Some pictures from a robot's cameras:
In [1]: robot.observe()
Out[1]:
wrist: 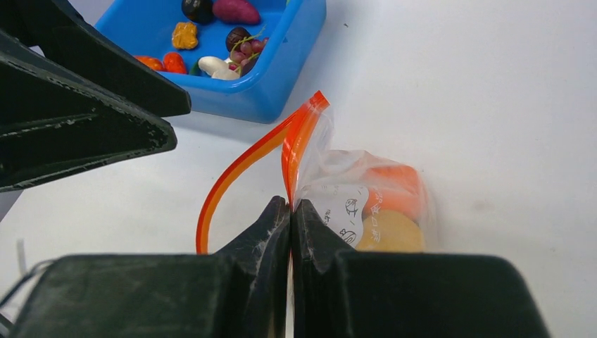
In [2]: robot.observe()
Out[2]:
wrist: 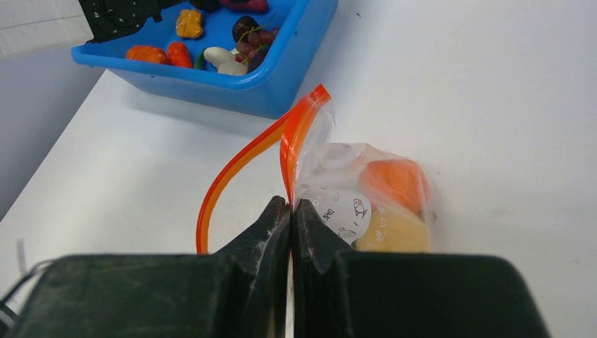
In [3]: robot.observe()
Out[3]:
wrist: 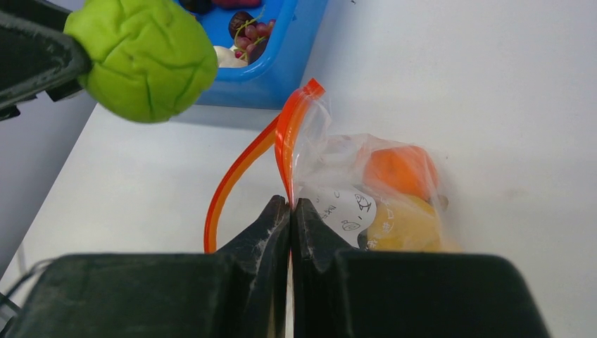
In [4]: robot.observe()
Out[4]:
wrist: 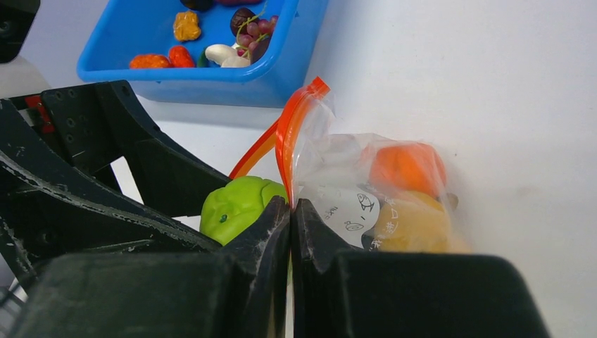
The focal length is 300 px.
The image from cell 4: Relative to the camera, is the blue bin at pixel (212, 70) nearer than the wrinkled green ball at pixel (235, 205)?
No.
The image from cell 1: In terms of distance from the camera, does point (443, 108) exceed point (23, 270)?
No.
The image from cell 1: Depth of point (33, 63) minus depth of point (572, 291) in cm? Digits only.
-15.2
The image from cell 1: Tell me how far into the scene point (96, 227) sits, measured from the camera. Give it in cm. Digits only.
48.7
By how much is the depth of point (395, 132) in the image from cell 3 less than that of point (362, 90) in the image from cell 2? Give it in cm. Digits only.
5.8
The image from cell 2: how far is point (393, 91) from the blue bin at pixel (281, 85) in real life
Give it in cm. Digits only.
15.5
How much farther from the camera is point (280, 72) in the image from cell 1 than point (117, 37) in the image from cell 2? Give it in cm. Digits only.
10.6
